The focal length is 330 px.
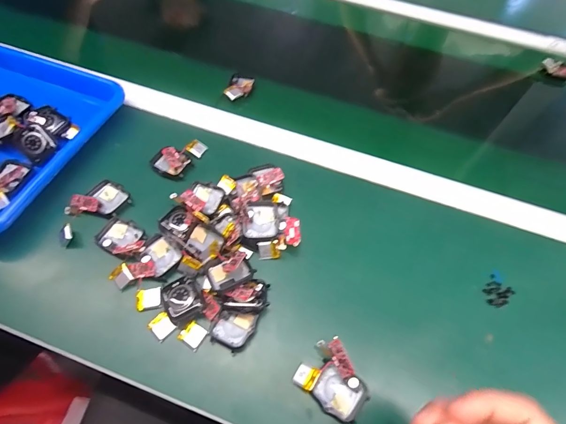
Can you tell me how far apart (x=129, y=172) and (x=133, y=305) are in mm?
174

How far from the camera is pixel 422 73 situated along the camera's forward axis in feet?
3.406

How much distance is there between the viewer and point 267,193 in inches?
15.19

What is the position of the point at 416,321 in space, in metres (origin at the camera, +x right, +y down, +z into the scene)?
(0.308, 0.253, 0.751)

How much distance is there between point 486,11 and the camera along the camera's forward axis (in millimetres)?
912

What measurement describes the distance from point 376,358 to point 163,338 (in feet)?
2.005

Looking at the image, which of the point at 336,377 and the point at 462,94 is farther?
the point at 462,94

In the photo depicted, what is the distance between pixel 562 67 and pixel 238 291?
0.668m

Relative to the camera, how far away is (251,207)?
35.6cm

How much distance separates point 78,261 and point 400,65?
1069 mm

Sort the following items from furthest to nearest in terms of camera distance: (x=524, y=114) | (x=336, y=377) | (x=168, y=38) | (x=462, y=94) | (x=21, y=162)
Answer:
(x=168, y=38) > (x=462, y=94) > (x=524, y=114) > (x=21, y=162) > (x=336, y=377)

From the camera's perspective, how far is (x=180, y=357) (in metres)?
0.301

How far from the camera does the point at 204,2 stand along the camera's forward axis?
4.177ft

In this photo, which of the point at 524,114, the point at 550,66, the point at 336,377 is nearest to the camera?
the point at 336,377

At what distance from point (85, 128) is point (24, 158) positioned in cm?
7.5

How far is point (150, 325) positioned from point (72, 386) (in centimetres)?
75.1

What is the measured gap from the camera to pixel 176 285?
0.318m

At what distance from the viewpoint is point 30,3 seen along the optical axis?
3.882ft

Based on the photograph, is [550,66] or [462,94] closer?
[550,66]

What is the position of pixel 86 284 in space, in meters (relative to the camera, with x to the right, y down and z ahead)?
(-0.199, 0.074, 0.331)

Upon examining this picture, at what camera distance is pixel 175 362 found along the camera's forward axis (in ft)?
0.985

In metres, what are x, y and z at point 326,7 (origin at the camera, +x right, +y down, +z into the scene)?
(0.184, -0.861, 1.373)

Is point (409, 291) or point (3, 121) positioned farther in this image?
point (409, 291)
